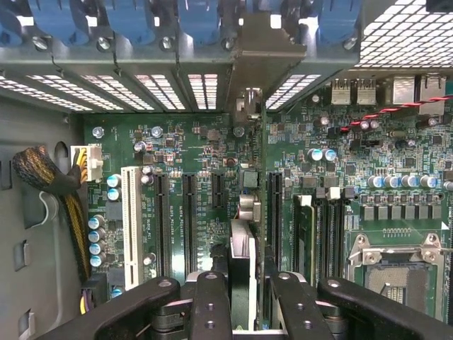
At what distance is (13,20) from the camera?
82 millimetres

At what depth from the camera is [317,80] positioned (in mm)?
117

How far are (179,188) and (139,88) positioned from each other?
90 mm

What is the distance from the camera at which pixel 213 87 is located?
12.6 cm

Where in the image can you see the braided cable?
[49,177]

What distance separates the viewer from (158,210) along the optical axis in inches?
7.85

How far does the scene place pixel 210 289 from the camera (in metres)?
0.103

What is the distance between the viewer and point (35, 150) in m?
0.134

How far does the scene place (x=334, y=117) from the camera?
0.202 metres

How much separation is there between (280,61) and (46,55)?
3.03 inches

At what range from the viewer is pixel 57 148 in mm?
179

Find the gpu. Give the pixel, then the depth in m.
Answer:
[243, 269], 0.131 m

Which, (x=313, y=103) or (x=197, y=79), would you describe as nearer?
(x=197, y=79)

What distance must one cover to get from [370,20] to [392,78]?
0.292ft

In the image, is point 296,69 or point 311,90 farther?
point 311,90

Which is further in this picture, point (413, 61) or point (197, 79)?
point (413, 61)

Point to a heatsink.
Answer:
[247, 178]

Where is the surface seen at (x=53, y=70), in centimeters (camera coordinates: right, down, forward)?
(-6.1, -3.6, 9.7)

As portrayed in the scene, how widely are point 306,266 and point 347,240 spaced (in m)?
0.041

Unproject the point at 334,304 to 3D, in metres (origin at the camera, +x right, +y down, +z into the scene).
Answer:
(0.040, 0.048, 0.102)
